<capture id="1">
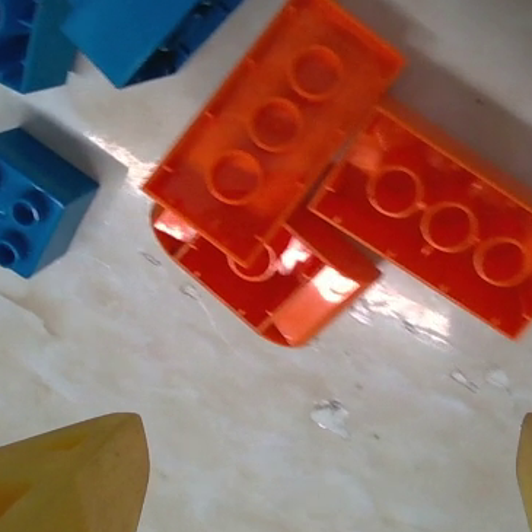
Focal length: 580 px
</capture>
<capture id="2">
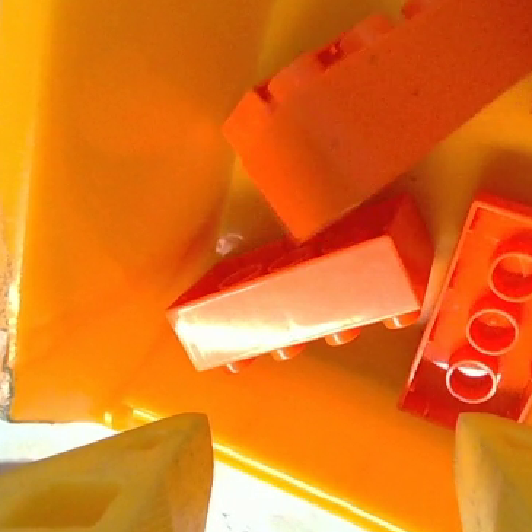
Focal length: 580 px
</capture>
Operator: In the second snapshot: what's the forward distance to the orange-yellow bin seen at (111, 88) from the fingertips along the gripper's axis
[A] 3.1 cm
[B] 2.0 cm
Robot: [A] 3.1 cm
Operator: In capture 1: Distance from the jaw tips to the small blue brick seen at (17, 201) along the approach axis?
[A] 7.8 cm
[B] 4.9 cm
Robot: [A] 7.8 cm
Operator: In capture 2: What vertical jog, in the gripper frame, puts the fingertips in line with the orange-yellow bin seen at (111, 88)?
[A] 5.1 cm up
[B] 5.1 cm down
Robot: [A] 5.1 cm up
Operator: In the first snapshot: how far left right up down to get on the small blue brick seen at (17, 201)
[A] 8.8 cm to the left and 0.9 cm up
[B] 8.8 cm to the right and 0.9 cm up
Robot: [A] 8.8 cm to the left and 0.9 cm up
